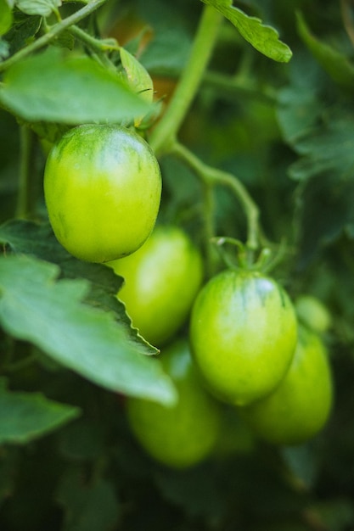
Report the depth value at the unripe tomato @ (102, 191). It's 386 mm away.
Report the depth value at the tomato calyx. It's 483 mm away.
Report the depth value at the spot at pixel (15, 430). It's 344 mm away.
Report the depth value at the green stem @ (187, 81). It's 503 mm away.
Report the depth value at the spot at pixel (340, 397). It's 642 mm away.
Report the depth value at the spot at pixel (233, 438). It's 648 mm away.
